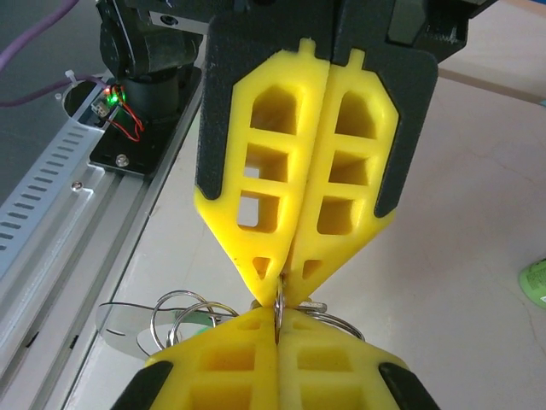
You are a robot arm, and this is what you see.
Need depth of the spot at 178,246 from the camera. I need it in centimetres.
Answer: I'd estimate 32.2 centimetres.
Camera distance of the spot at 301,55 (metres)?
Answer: It's 0.072 metres away.
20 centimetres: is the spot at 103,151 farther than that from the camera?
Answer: Yep
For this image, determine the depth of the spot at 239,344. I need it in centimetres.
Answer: About 7.1 centimetres from the camera.
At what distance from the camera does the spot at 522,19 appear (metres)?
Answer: The depth is 0.538 metres.
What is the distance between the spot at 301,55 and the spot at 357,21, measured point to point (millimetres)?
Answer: Estimated: 14 millimetres.
